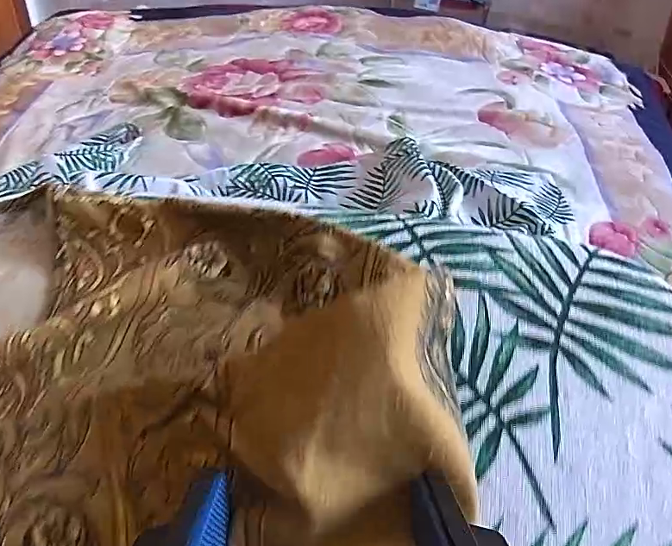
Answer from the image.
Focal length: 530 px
Can you tell how far point (x=476, y=431) is from the camera? Use metres.
About 0.130 m
Can you tell how far point (x=487, y=354) is from the camera? Use metres.
About 0.147 m
Can you tell how far point (x=660, y=112) is from the camera? Use metres.
About 0.947 m
Can you tell how far point (x=474, y=175) is from the camera? Use metres.
About 0.655 m
Can you tell how far point (x=94, y=167) is from the camera? Use metres.
About 0.662 m
Can you tell how far point (x=393, y=95) is from the camera? Use metres.
About 0.850 m
